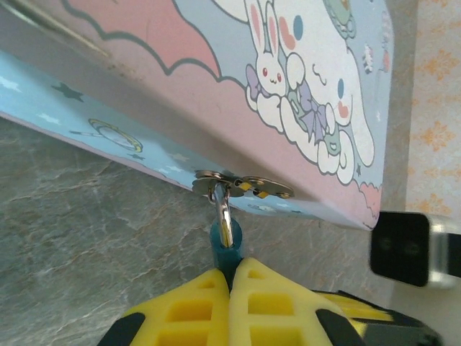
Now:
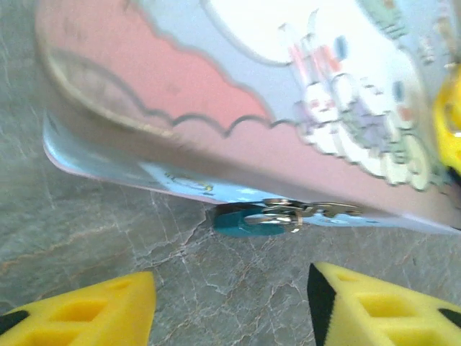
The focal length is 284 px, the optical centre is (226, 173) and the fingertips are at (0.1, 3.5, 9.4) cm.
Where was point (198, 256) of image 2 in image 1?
[112, 189]
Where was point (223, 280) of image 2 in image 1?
[135, 215]
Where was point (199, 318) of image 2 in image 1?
[105, 248]
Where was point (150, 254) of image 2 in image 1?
[57, 178]
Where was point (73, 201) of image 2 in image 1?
out of view
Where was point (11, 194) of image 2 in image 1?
out of view
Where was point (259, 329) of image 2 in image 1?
[167, 265]
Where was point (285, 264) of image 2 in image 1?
[201, 209]
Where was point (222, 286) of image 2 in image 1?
[134, 221]
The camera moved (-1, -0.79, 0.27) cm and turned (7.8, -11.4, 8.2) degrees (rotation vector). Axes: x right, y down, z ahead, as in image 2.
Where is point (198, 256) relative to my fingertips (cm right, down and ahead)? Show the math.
In image 1: (112, 189)
Lens distortion: small
Corrected for the turn = (112, 189) rotated by (-7.8, 11.4, -8.2) degrees = (178, 238)
Shift in x = 178 − 198 = -20 px
Pixels from centre = 178 − 226 = -48 px
Depth = (focal length × move right − pixels from centre × move ahead) ÷ shift = (284 × (-1) − (-48) × 0.27) ÷ (-20) = (-284 − (-12.96)) ÷ (-20) = -271.04 ÷ (-20) = 13.6 cm
Right of the camera = (x − centre x) × depth ÷ focal length = (198 − 226) × 13.6 ÷ 284 = -1.3 cm
Down from the camera = (y − centre y) × depth ÷ focal length = (256 − 173) × 13.6 ÷ 284 = 4.0 cm
Offset = (right, down, depth) − fingertips = (-1.3, 4.0, 13.6) − (0.1, 3.5, 9.4) = (-1.4, 0.5, 4.2) cm
Between the fingers? no
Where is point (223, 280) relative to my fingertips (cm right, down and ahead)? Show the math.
In image 1: (135, 215)
Lens distortion: small
Corrected for the turn = (135, 215) rotated by (-7.8, 11.4, -8.2) degrees = (202, 262)
Shift in x = 202 − 223 = -21 px
Pixels from centre = 202 − 226 = -24 px
Depth = (focal length × move right − pixels from centre × move ahead) ÷ shift = (284 × (-1) − (-24) × 0.27) ÷ (-21) = (-284 − (-6.48)) ÷ (-21) = -277.52 ÷ (-21) = 13.2 cm
Right of the camera = (x − centre x) × depth ÷ focal length = (223 − 226) × 13.2 ÷ 284 = -0.1 cm
Down from the camera = (y − centre y) × depth ÷ focal length = (280 − 173) × 13.2 ÷ 284 = 5.0 cm
Offset = (right, down, depth) − fingertips = (-0.1, 5.0, 13.2) − (0.1, 3.5, 9.4) = (-0.2, 1.5, 3.8) cm
Between the fingers? no
